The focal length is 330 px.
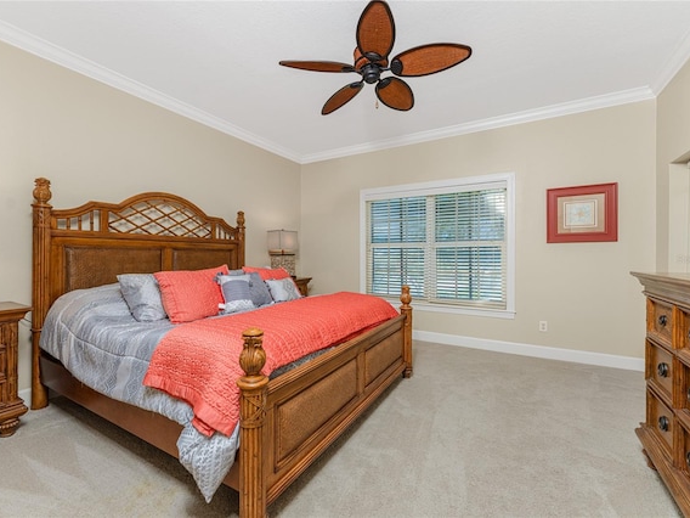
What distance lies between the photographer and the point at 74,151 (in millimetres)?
2685

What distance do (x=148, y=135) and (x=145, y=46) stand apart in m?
0.91

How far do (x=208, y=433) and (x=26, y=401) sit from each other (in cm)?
219

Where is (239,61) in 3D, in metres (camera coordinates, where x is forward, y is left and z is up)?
(2.71, 0.88, 1.64)

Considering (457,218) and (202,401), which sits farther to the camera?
(457,218)

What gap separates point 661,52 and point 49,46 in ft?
15.7

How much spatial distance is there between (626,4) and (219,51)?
9.26 feet

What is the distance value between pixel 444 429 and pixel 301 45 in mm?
2937

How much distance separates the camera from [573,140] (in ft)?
11.9

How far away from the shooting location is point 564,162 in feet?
12.1

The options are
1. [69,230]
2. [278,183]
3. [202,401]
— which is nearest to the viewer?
[202,401]

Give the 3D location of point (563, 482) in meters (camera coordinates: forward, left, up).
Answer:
(1.73, -1.10, -1.13)

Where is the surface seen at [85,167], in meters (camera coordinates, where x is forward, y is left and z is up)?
(2.76, 2.24, 0.79)

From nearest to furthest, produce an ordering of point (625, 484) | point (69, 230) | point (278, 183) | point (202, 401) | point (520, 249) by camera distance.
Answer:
point (202, 401)
point (625, 484)
point (69, 230)
point (520, 249)
point (278, 183)

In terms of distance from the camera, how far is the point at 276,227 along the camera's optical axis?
190 inches

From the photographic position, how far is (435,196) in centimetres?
443

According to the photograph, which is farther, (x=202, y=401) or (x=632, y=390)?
(x=632, y=390)

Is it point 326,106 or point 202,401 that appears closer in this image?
point 202,401

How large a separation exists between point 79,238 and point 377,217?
11.4 ft

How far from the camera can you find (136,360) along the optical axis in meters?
1.71

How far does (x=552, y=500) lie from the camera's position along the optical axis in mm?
1596

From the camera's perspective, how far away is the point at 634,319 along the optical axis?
11.3 ft

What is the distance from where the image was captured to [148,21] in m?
2.24
